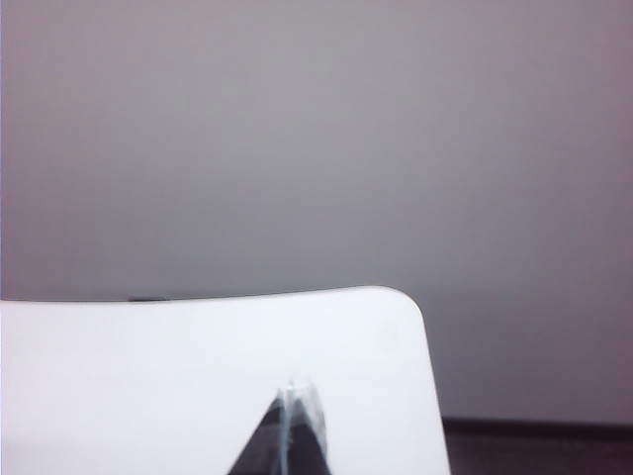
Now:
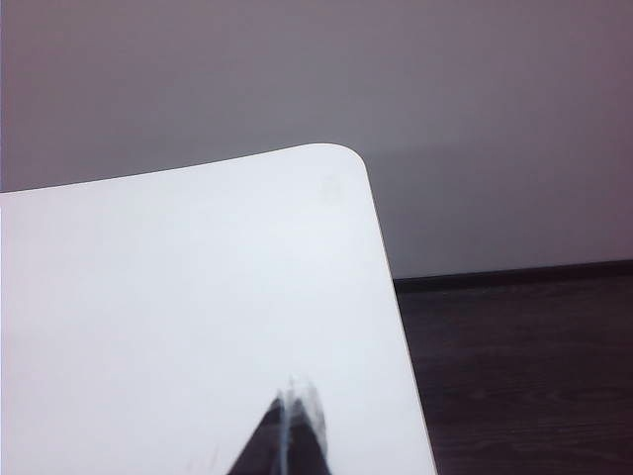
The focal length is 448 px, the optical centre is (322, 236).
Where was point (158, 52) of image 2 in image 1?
[239, 186]
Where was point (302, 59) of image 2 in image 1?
[363, 201]
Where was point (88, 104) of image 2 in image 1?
[171, 222]
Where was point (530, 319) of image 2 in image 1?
out of view
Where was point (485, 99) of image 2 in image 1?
[535, 249]
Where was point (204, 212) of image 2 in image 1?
[267, 343]
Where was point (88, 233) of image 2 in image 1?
[163, 352]
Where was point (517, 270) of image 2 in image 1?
[570, 423]
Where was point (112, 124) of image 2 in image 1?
[187, 240]
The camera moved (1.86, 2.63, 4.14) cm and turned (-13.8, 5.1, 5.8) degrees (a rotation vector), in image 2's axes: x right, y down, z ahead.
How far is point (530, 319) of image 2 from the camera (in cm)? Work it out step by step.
Same point in image 1: out of view, so can't triangulate
Depth ~ 113.3 cm
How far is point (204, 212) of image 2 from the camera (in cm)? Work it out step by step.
Same point in image 1: (267, 343)
Lens distortion: small
With the camera's turn undone = (267, 343) rotated by (13.8, -5.1, -5.8) degrees = (234, 241)
Shift in x = 234 - 204 = 30 px
Pixels from centre = 234 - 322 = -88 px
Depth = (focal length * move right - pixels from centre * move ahead) / shift = (448 * 1.86 - (-88) * 4.14) / 30 = (833.28 - (-364.32)) / 30 = 1197.6 / 30 = 39.9 cm
